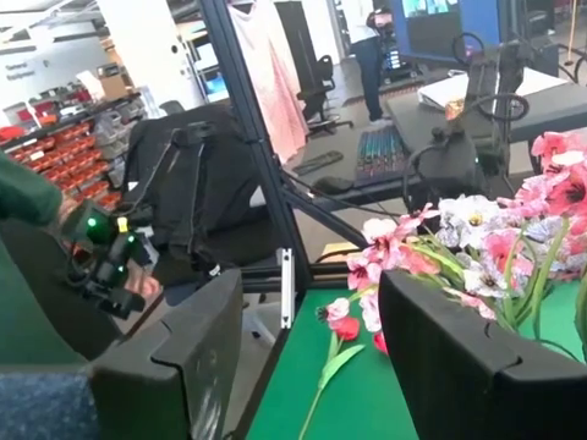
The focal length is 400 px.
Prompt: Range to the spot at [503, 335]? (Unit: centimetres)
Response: approx. 7.0 cm

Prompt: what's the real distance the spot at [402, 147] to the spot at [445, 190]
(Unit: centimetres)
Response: approx. 69.2 cm

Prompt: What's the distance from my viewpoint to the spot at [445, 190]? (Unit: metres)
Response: approx. 0.456 m

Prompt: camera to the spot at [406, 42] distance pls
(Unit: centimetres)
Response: approx. 130.8 cm

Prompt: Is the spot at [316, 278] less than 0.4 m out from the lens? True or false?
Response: false

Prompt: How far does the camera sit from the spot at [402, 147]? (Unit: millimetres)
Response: approx. 1114 mm

